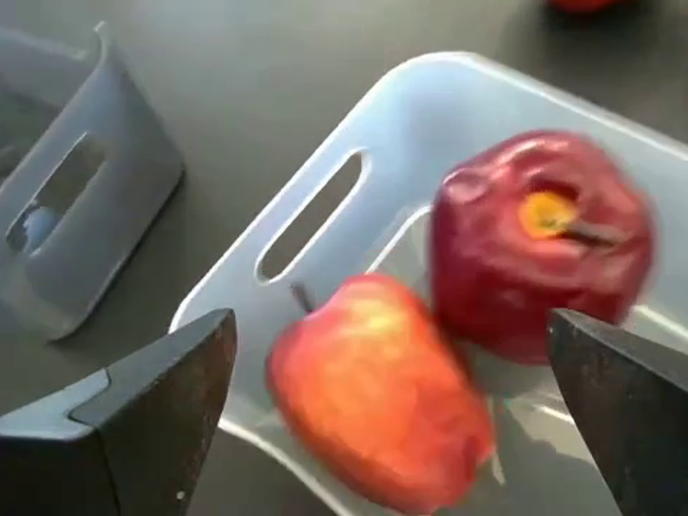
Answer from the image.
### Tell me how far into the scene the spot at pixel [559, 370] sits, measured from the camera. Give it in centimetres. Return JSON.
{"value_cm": 10.0}

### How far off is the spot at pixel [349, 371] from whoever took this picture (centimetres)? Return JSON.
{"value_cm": 15.1}

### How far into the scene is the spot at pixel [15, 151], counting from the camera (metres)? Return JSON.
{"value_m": 0.321}

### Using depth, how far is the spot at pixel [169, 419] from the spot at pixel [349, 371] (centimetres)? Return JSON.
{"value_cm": 8.1}

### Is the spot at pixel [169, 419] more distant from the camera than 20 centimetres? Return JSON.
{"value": false}

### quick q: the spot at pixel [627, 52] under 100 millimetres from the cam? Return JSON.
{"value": false}

